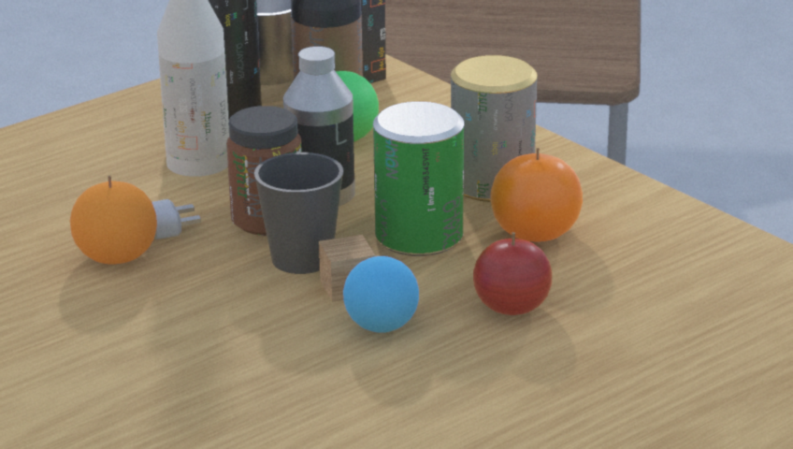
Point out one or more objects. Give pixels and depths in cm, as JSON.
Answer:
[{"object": "cup", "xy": [298, 207], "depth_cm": 151.2}]

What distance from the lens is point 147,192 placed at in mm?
1683

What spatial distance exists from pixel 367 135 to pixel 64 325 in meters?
0.410

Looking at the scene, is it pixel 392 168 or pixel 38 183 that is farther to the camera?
pixel 38 183

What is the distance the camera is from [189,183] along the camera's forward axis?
66.80 inches

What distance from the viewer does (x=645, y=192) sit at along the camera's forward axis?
167.3 centimetres

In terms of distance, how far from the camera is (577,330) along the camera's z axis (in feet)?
4.815

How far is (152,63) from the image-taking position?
407.1 centimetres

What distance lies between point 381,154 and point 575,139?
7.222ft

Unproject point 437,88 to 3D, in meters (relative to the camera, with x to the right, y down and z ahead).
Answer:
(0.040, -0.134, 1.875)

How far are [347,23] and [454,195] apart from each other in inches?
10.88

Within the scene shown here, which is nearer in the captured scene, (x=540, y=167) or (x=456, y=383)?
(x=456, y=383)

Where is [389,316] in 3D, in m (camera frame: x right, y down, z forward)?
(-0.005, 0.069, 1.438)

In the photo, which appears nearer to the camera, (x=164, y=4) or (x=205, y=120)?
(x=205, y=120)

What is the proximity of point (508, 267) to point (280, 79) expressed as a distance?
505 millimetres

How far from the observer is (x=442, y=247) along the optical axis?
157.2cm

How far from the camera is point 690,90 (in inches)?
154.13

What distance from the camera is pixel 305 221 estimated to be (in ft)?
4.987
